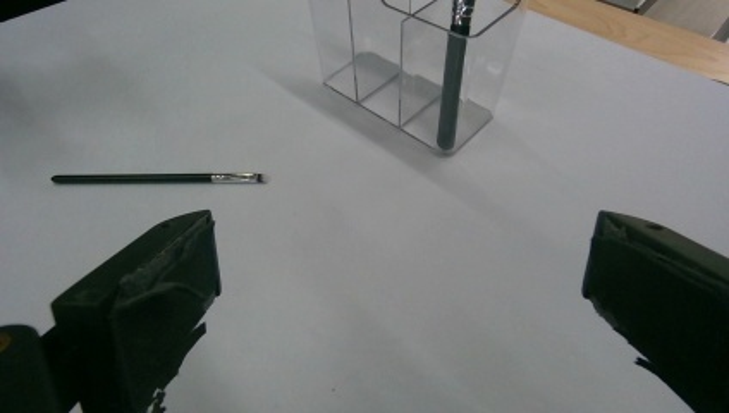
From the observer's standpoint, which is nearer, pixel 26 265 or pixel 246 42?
pixel 26 265

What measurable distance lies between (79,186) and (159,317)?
0.804ft

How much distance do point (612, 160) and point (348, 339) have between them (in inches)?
7.99

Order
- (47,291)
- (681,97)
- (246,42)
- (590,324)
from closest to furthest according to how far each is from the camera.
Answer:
(590,324), (47,291), (681,97), (246,42)

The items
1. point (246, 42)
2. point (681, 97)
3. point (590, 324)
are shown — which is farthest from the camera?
point (246, 42)

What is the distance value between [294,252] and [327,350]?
0.059 meters

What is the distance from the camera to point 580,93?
0.279m

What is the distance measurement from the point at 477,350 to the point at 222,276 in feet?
0.459

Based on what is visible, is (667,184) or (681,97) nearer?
(667,184)

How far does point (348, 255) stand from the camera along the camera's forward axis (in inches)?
8.34

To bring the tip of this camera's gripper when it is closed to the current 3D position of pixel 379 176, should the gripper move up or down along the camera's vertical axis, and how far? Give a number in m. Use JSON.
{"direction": "up", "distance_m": 0.028}

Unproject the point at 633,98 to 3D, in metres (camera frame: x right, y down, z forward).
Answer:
(0.200, -0.080, 0.274)

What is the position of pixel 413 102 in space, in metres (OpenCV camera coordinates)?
(0.032, -0.066, 0.235)

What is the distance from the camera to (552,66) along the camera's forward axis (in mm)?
300

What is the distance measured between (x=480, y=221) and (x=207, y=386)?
16.9cm

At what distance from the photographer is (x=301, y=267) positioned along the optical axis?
0.687 feet

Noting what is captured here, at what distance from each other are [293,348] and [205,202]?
0.370 ft

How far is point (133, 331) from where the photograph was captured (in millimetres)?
61

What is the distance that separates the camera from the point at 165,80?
316 millimetres

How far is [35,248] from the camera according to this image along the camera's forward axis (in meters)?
0.226

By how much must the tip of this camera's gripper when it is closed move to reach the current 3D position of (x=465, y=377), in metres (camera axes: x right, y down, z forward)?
(0.038, 0.071, 0.060)

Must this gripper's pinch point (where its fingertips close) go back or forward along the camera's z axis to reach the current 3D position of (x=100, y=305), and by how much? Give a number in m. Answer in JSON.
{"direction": "back", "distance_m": 0.056}

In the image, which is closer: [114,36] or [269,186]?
[269,186]

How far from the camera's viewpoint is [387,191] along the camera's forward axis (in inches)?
9.27

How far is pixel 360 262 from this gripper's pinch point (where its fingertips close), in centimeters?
10.0

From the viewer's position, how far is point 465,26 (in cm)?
21.5

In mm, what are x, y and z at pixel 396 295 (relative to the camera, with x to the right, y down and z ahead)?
(18, 46, 197)
